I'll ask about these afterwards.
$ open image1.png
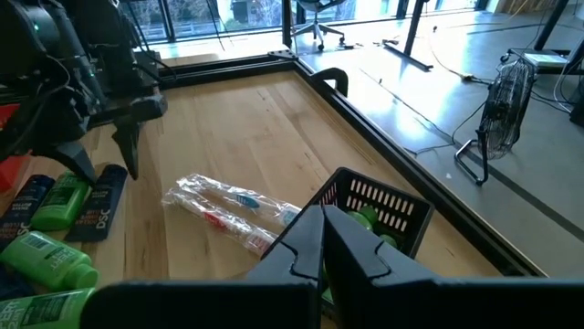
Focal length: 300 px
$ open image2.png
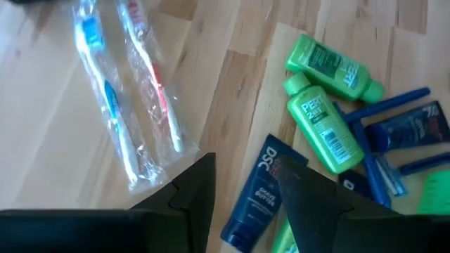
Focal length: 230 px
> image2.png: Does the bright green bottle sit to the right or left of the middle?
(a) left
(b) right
b
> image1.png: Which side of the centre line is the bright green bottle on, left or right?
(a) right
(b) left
b
